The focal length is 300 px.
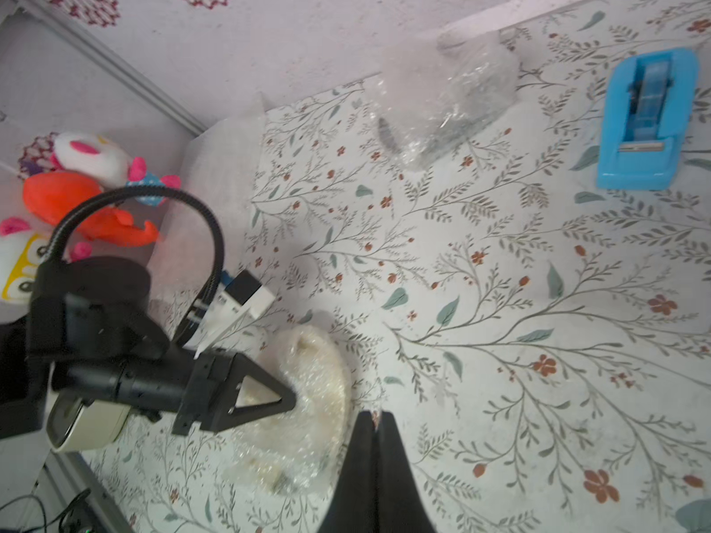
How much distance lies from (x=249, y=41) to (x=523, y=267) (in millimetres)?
603

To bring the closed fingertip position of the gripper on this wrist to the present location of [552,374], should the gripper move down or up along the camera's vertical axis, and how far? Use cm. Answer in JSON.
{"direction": "down", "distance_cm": 3.1}

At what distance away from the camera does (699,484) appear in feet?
0.558

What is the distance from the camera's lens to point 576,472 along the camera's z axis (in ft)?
0.668

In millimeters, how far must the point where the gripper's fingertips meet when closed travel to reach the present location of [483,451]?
197

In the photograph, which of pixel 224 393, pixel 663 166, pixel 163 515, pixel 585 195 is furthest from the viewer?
pixel 163 515

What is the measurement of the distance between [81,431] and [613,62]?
85.1 cm

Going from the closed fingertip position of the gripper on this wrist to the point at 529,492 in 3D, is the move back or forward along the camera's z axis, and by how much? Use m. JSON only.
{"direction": "forward", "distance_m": 0.119}

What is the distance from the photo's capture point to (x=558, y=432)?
21.6 centimetres

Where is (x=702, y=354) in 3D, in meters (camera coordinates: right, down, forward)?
(0.234, 0.055, 0.185)

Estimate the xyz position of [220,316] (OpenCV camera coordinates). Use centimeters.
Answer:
(-14.0, 4.9, 32.5)

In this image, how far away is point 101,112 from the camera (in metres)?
0.705

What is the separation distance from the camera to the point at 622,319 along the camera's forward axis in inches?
8.44

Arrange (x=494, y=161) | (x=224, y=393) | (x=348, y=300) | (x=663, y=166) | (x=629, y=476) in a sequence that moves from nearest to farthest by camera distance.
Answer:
(x=629, y=476)
(x=663, y=166)
(x=224, y=393)
(x=494, y=161)
(x=348, y=300)

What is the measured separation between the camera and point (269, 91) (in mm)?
663

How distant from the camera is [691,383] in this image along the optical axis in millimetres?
184

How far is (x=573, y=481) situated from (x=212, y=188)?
2.415ft

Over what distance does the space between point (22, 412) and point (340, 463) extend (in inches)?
10.25

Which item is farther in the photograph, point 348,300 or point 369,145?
point 369,145

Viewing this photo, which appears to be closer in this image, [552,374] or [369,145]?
[552,374]

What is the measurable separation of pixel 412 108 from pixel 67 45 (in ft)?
2.590

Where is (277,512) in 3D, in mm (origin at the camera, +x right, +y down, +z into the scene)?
(-81, 244, 328)

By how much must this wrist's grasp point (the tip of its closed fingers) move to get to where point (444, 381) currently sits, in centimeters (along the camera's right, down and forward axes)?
(7.6, 5.1, 17.9)

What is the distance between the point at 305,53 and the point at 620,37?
1.550 feet

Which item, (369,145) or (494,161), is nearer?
(494,161)

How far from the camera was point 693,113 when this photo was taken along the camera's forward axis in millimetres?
228

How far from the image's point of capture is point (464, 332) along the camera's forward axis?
27.8cm
